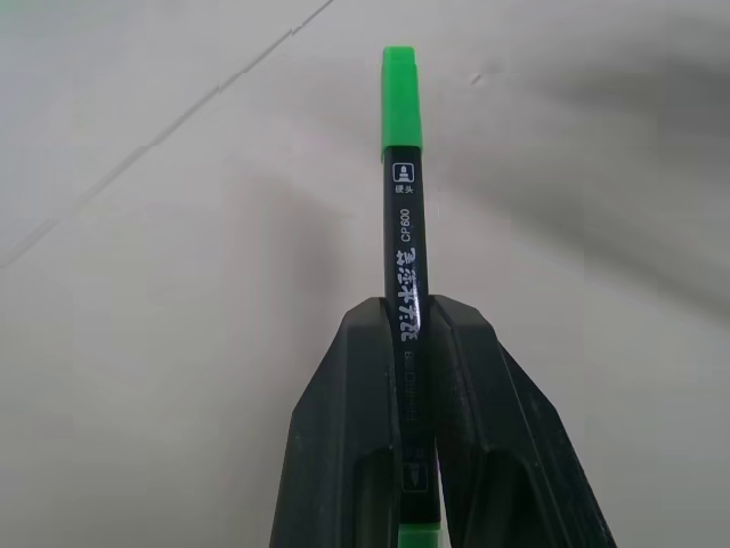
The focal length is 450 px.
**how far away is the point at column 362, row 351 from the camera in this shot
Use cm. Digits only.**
7.4

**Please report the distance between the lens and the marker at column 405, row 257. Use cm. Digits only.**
9.4

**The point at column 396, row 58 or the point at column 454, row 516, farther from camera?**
point at column 396, row 58

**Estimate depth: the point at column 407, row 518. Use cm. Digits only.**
7.7

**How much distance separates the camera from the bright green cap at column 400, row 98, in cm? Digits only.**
11.1

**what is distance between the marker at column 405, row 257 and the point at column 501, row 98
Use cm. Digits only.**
16.1

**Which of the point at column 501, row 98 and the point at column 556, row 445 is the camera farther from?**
point at column 501, row 98

